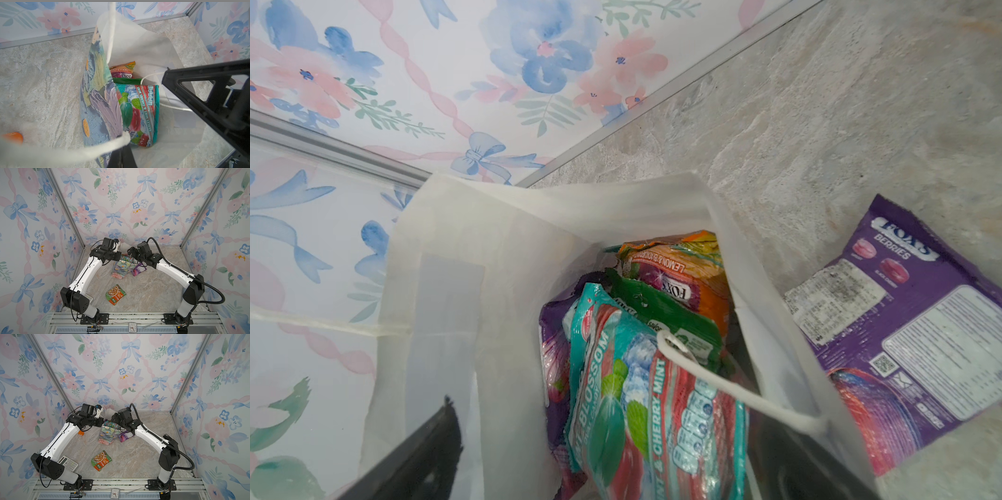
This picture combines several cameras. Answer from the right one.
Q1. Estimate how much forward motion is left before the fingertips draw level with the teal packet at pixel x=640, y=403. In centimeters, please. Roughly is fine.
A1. 5 cm along the approach axis.

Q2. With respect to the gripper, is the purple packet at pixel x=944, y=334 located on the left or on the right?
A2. Going by the photo, right.

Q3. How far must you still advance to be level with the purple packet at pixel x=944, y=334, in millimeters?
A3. Close to 93 mm.

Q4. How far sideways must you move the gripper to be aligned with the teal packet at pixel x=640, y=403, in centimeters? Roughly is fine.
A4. For the teal packet at pixel x=640, y=403: 2 cm right.

